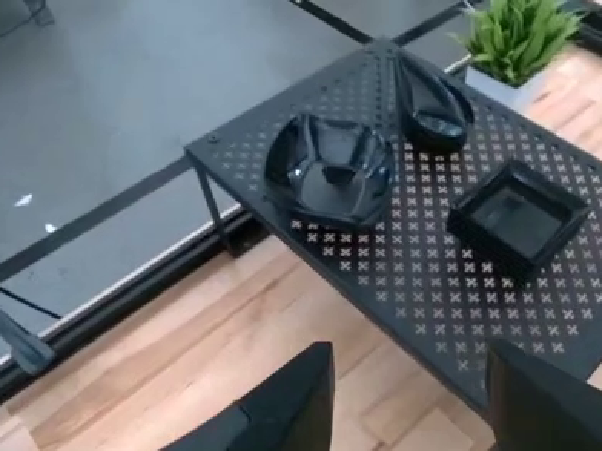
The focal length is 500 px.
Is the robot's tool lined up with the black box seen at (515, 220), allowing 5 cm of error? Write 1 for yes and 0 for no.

0

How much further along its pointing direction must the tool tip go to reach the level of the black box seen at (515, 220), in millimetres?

about 208 mm

